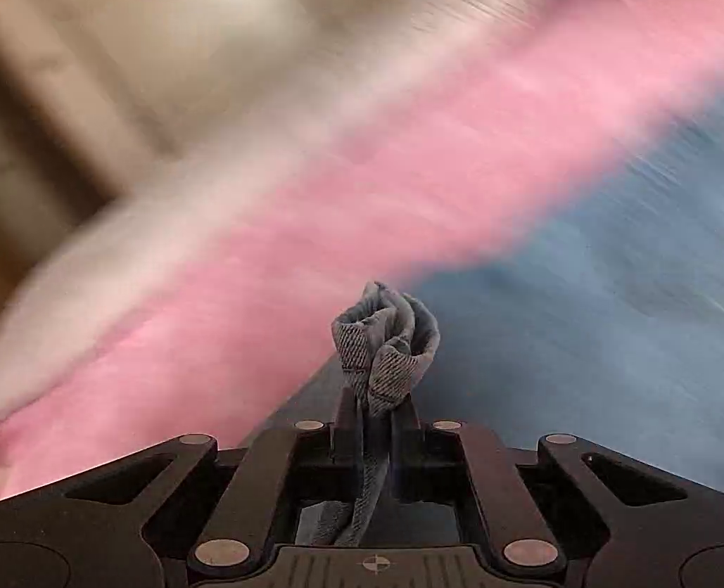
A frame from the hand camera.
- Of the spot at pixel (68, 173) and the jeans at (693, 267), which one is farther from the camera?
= spot at pixel (68, 173)
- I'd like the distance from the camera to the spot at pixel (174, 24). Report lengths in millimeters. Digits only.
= 1828
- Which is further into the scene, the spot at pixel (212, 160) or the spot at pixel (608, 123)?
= spot at pixel (212, 160)
